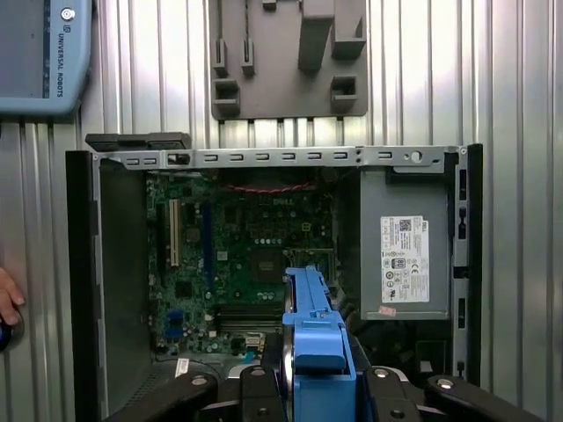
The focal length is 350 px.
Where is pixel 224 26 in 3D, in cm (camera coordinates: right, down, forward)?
(-7.4, -24.7, 45.3)

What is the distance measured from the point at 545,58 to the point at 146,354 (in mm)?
653

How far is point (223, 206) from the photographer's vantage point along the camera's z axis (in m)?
0.454

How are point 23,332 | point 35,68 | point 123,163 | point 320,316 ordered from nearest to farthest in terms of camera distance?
point 320,316, point 123,163, point 35,68, point 23,332

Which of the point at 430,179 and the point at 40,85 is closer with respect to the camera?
the point at 430,179

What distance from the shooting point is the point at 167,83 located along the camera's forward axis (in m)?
0.467

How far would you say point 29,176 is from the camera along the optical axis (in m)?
0.475

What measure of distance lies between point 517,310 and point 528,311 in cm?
1.4

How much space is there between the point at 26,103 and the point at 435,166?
1.600ft

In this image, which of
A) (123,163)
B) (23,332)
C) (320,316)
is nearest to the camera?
(320,316)

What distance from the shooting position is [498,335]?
0.465 metres

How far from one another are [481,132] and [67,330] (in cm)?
62.9

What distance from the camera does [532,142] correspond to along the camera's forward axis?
1.495 feet

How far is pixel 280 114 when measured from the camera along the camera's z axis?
1.506 ft

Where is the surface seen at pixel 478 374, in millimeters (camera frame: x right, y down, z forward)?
(172, 138, 299)

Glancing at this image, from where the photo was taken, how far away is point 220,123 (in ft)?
1.535

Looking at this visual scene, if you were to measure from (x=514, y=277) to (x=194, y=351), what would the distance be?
0.439 metres

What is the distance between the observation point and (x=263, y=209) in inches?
17.79

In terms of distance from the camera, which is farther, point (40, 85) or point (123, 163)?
point (40, 85)

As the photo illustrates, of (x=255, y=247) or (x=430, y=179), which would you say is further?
(x=255, y=247)

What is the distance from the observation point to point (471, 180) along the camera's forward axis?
0.967ft

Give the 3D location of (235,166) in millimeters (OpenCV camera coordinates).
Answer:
(-39, -41, 297)

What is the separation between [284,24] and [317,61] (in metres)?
0.074
